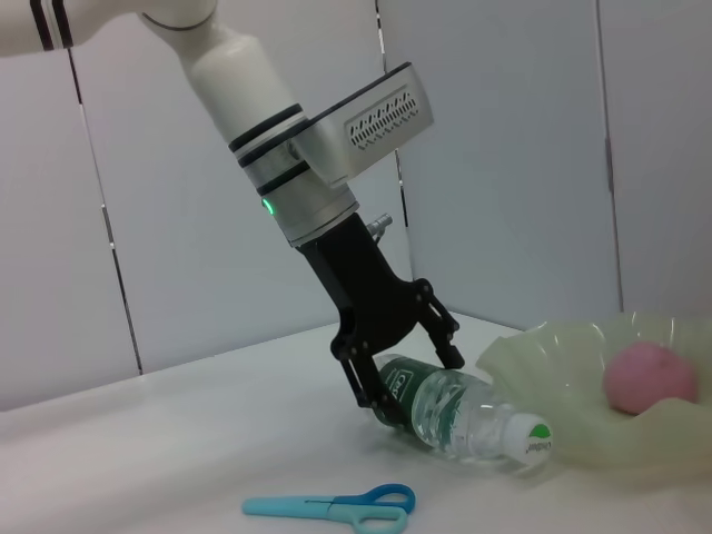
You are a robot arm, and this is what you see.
After a quarter turn clockwise of the image, which of the bottle near <458, 416> or the scissors lies closer to the right edge?
1: the scissors
2: the bottle
Answer:
2: the bottle
To keep the part of the fruit plate near <547, 367> in the shot while discarding one half, left or right, which half goes?
1: right
2: left
Answer:
2: left
If a horizontal line swept down the image from its top edge, which would it touch first, the bottle near <458, 416> or the scissors?
1: the bottle
2: the scissors
Answer:
1: the bottle
